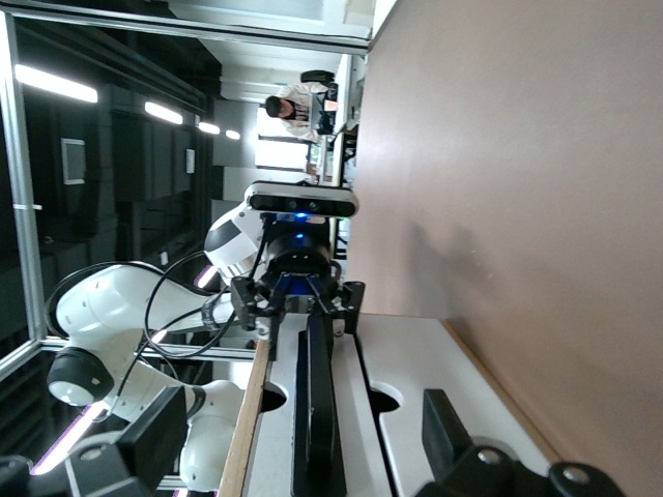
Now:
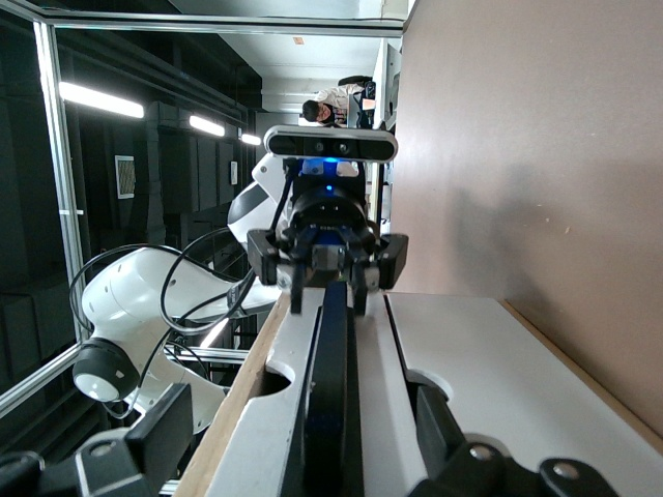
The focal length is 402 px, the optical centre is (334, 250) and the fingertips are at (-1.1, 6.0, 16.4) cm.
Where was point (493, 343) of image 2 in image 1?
[434, 359]
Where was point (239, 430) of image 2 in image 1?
[257, 437]
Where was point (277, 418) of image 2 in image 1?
[281, 428]
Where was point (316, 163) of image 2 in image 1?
[289, 214]
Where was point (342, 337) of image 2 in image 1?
[326, 371]
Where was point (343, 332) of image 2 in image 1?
[326, 368]
